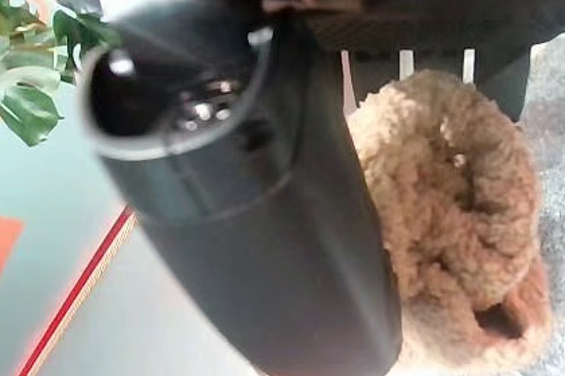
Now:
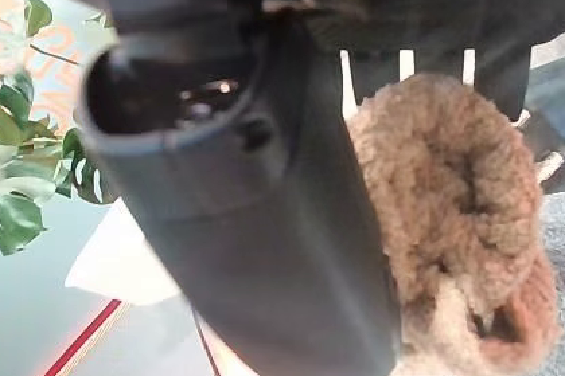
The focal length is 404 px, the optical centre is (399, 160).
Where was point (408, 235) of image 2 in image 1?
moved
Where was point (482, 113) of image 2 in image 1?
moved
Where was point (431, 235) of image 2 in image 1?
moved
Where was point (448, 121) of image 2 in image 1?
moved
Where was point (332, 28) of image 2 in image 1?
on the gripper
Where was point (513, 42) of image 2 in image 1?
on the gripper
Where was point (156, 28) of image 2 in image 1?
on the gripper
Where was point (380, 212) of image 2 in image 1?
moved
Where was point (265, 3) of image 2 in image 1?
on the gripper
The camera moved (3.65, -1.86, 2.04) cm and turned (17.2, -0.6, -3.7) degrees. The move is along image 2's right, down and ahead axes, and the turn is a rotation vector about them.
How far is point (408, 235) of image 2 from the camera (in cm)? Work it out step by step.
Match in image 1: it moved, so can't triangulate
Depth ≈ 8.0 cm
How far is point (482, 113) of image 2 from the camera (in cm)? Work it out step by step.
Match in image 1: it moved, so can't triangulate
Depth ≈ 8.6 cm
